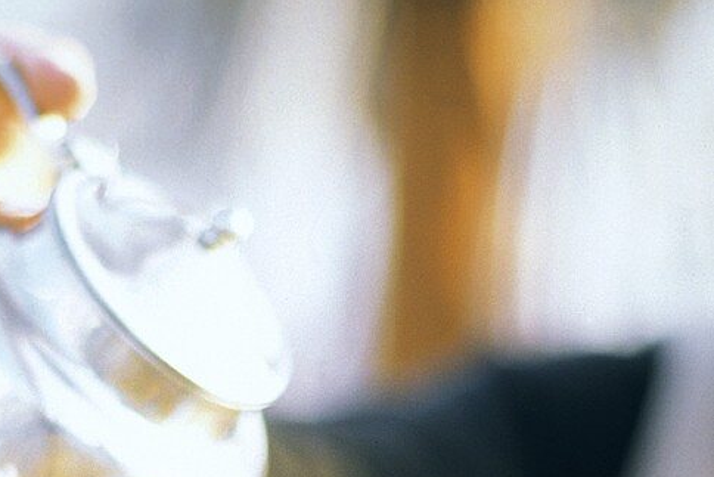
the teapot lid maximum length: 7 centimetres.
